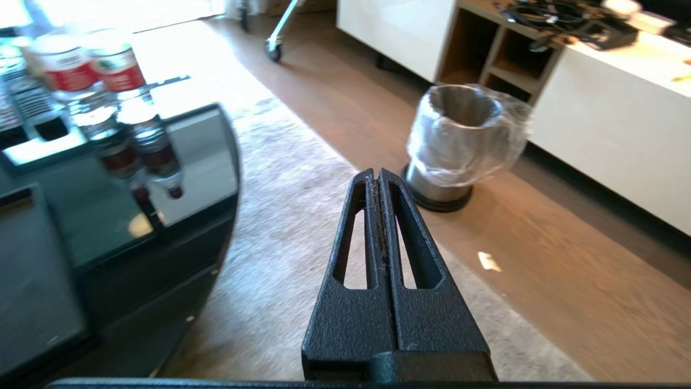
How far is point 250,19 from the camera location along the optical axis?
1.917 m

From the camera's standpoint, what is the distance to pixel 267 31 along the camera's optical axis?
1.835 metres

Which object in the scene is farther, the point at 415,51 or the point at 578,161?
the point at 415,51

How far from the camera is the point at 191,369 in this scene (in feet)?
2.425

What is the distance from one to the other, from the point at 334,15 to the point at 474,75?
3.486 feet

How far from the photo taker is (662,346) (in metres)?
0.835

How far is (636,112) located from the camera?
0.868m

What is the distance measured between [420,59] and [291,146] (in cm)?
61.1

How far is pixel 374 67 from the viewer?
1.646m

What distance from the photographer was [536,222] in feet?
3.487

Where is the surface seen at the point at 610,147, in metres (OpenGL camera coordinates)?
(0.727, 0.154, -0.954)

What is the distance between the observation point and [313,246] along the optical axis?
961 mm

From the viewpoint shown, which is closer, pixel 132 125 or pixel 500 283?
pixel 132 125

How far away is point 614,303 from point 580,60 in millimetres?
637

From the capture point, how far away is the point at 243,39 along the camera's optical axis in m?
1.758

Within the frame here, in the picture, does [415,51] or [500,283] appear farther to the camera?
[415,51]

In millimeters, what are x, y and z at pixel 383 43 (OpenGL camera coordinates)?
(163, 675, -1484)

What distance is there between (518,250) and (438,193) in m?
0.273

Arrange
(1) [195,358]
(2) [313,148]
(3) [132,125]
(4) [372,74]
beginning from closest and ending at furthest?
(3) [132,125] < (1) [195,358] < (2) [313,148] < (4) [372,74]

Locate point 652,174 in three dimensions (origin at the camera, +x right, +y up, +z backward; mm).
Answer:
(799, 75, -906)

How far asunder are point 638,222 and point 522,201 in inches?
13.87

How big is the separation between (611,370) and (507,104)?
2.212 feet

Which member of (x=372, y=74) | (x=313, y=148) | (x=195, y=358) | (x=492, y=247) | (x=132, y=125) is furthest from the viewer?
(x=372, y=74)
